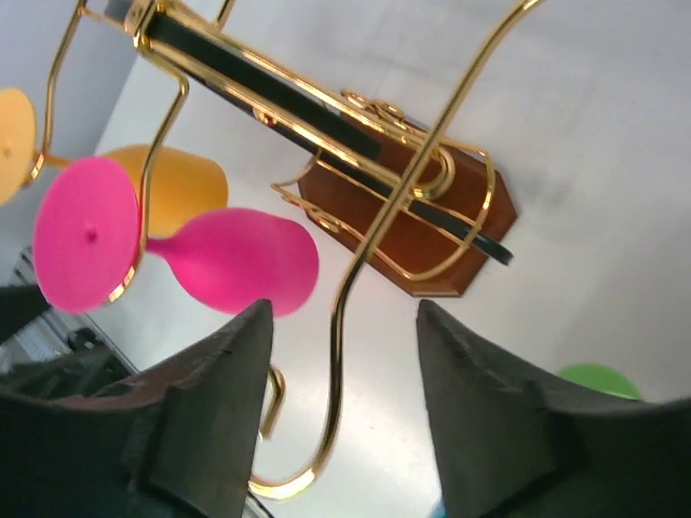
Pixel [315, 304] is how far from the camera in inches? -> 18.1
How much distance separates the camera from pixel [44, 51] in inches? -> 23.0
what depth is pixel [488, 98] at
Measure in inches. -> 15.8
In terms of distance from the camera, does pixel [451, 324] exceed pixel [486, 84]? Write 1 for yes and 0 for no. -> 0
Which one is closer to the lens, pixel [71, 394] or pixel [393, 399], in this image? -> pixel [71, 394]
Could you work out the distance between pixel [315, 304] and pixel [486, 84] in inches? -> 11.1
